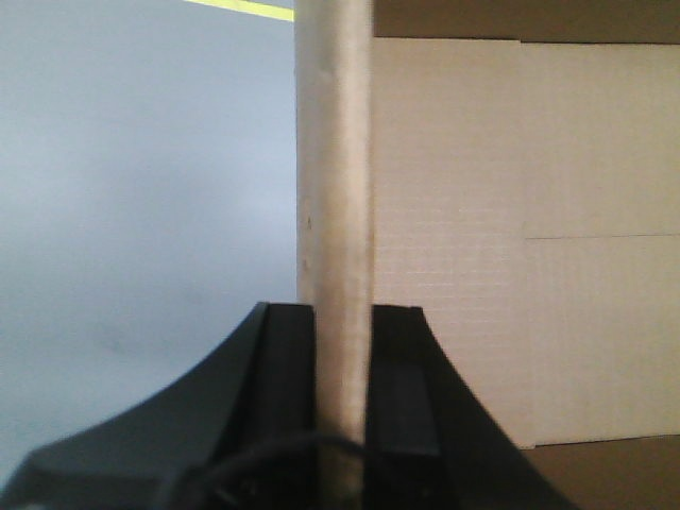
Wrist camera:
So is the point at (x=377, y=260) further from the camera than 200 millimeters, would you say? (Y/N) Y
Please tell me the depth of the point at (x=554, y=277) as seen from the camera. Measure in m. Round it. Approximately 0.33 meters
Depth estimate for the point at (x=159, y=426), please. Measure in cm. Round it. Approximately 7 centimeters
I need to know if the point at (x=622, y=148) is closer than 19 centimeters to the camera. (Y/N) N
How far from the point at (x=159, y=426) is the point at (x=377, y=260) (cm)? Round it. Approximately 26 centimeters
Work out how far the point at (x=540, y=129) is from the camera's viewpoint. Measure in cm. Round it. Approximately 34 centimeters
